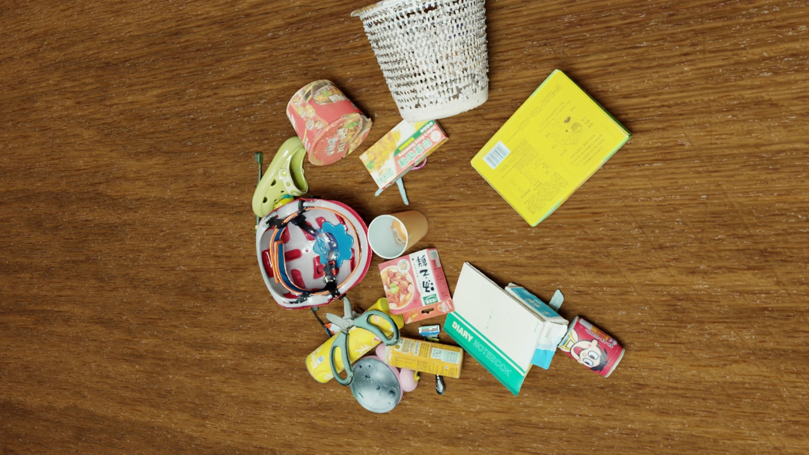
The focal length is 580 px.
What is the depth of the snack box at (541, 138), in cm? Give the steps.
Edge pixels: (594, 100), (500, 195)
True size across the view ≈ 22.1 cm
Size in pixels = sqrt((594 - 500)^2 + (195 - 100)^2) = 134 px
Distance = focal length * true size / size in pixels = 580 * 22.1 / 134 = 95.7 cm
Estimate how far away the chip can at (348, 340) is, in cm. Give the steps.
Edge pixels: (307, 370), (387, 303)
True size across the view ≈ 21.0 cm
Size in pixels = sqrt((387 - 307)^2 + (370 - 303)^2) = 104 px
Distance = focal length * true size / size in pixels = 580 * 21.0 / 104 = 117.1 cm
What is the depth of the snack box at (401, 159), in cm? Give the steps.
Edge pixels: (370, 174), (436, 121)
True size across the view ≈ 15.7 cm
Size in pixels = sqrt((436 - 370)^2 + (174 - 121)^2) = 85 px
Distance = focal length * true size / size in pixels = 580 * 15.7 / 85 = 107.1 cm
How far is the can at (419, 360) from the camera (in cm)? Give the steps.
Edge pixels: (385, 347), (462, 361)
True size across the view ≈ 15.0 cm
Size in pixels = sqrt((462 - 385)^2 + (361 - 347)^2) = 78 px
Distance = focal length * true size / size in pixels = 580 * 15.0 / 78 = 111.5 cm
